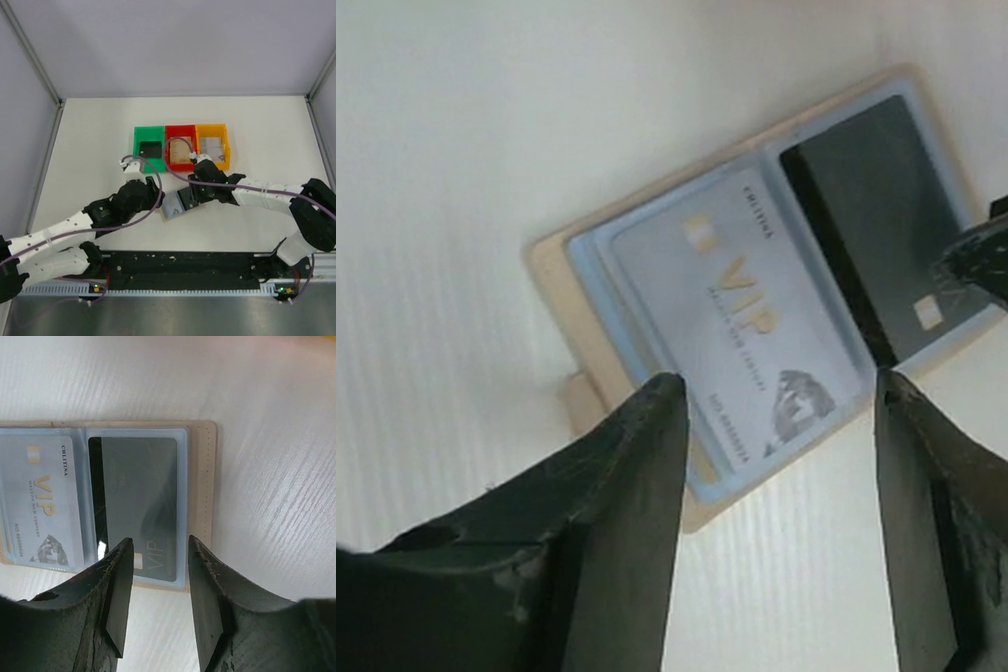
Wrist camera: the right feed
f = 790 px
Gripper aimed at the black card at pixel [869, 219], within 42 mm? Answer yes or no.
no
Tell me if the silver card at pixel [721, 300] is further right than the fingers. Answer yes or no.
no
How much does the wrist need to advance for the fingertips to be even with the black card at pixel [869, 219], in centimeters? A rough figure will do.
12
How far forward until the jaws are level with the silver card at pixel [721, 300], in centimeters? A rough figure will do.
8
